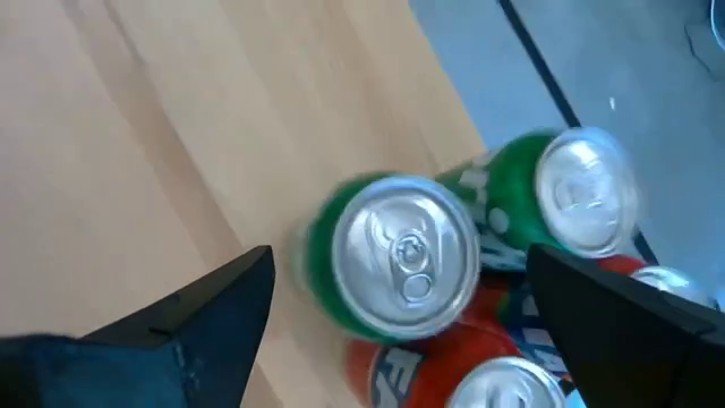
### What move in the plane at right angles to the fingers makes the tool tip face the red can @ (454,353) head-on? Tell me briefly.
It needs 24 mm right and 46 mm down.

### Give the horizontal offset in the image from the fingertips to the silver can @ (506,383). Tell me briefly.
41 mm right or so.

### Do you need to move left to be aligned with the green Sprite can @ (547,192)? True or false?
False.

